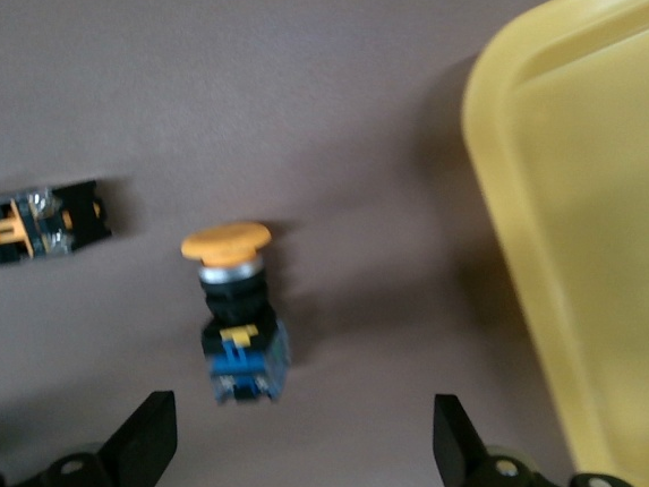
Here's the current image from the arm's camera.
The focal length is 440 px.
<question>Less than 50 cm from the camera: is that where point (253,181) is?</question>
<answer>yes</answer>
